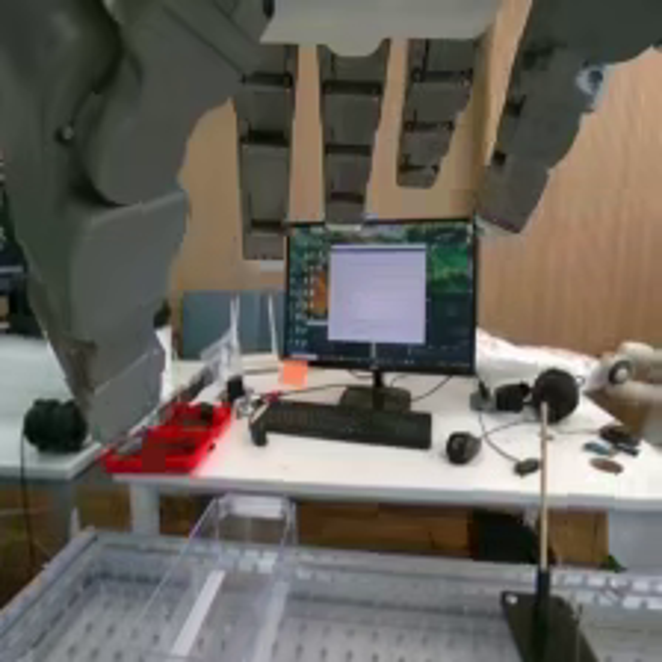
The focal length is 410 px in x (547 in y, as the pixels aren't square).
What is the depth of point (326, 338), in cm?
117.0
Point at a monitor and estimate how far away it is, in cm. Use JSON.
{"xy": [379, 297], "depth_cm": 113.3}
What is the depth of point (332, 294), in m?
1.166
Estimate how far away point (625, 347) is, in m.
2.371
